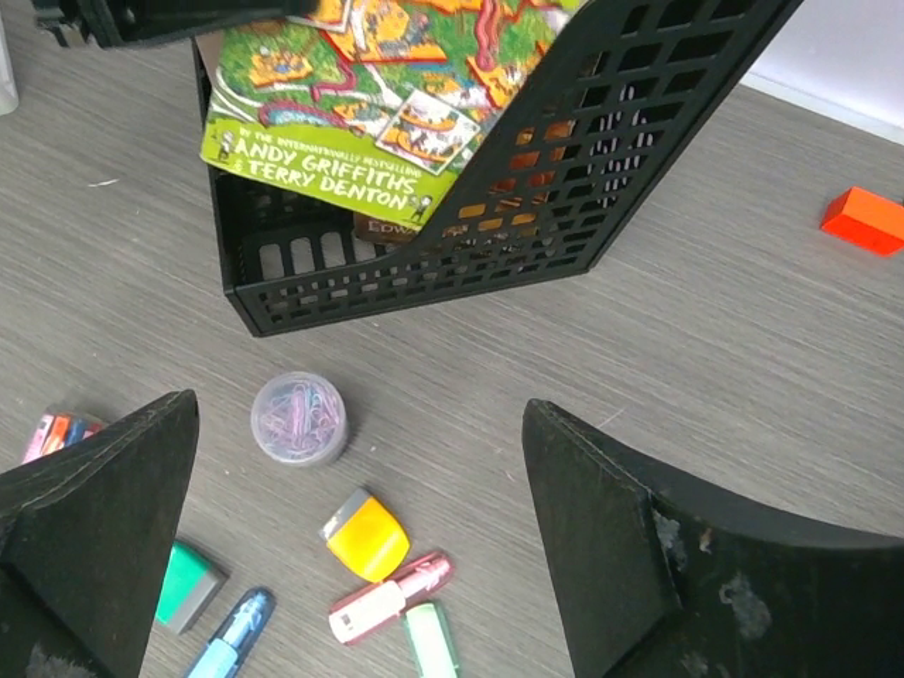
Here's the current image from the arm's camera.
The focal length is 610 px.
If tape were laid horizontally from the left edge of the picture, which would it reach using less tape, the green eraser at [191, 585] or the yellow eraser at [362, 533]?
the green eraser
To move the green eraser at [191, 585] onto the spot of the yellow eraser at [362, 533] by the shortest path, which way does it go in the image, right or left?
right
